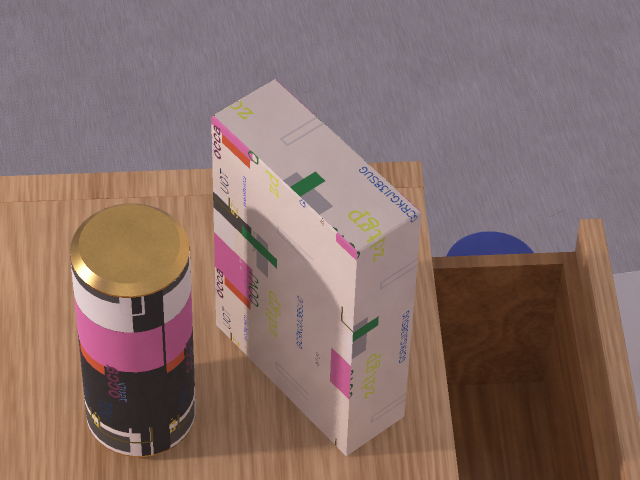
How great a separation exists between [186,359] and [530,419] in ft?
1.023

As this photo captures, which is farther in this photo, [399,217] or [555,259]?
[555,259]

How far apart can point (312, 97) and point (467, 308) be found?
1367mm

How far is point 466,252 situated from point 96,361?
18.95 inches

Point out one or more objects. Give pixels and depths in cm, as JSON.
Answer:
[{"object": "can", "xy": [135, 328], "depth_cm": 103.3}]

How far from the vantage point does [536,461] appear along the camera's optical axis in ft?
4.289

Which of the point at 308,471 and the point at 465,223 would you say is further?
the point at 465,223

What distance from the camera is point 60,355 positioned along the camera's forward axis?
1154 mm

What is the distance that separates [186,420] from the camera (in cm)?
111.2

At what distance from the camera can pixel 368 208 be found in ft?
3.324

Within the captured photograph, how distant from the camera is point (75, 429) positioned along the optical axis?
1127 millimetres

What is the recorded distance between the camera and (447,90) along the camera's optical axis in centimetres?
264.3

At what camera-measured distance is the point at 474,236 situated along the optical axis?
1507mm

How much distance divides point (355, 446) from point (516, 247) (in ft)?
1.344

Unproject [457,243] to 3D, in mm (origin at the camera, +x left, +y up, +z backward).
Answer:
(-89, -2, -1503)

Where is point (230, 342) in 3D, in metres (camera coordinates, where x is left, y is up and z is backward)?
(0.045, -0.051, -1.162)

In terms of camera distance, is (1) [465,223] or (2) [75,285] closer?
(2) [75,285]

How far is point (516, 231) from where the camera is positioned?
2514mm
